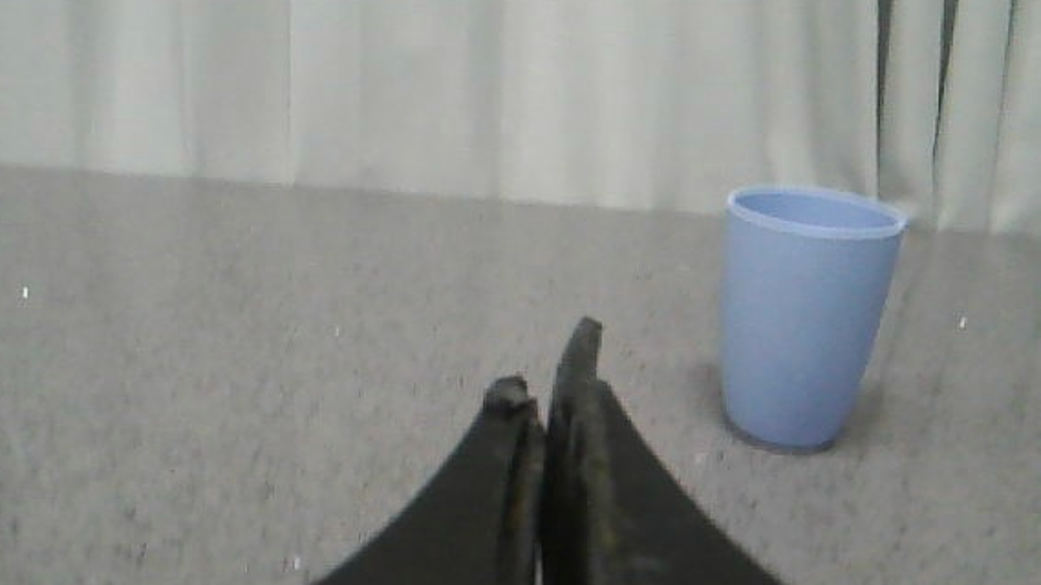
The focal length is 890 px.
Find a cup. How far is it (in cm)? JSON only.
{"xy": [811, 253], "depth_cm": 37.4}
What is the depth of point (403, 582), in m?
0.07
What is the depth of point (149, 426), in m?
0.39
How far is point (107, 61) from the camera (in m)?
0.76
